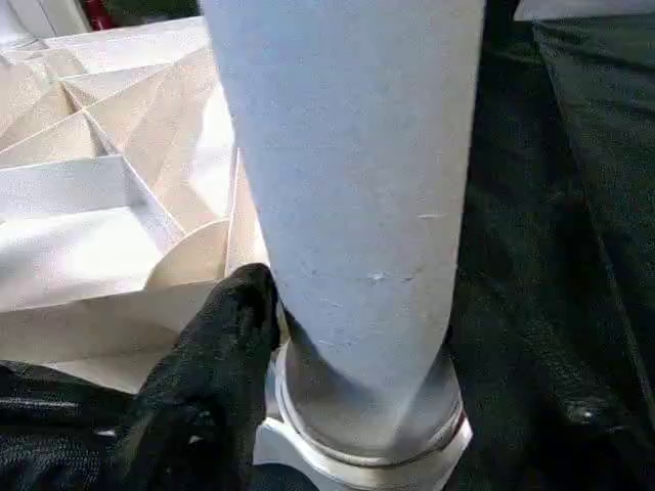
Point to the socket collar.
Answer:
[379, 445]

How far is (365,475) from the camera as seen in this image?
11.1cm

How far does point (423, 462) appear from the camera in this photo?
0.363ft
